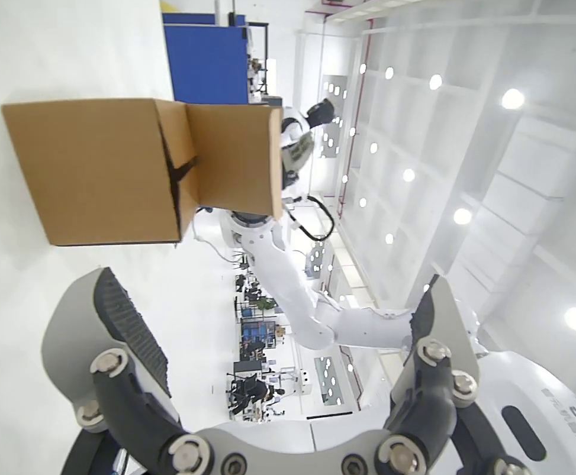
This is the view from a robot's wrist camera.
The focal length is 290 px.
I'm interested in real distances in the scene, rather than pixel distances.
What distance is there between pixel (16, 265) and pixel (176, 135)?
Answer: 4.6 inches
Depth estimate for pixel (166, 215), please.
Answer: 7.0 inches
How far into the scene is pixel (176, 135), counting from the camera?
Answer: 7.3 inches
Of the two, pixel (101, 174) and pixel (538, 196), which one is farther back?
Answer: Pixel (538, 196)
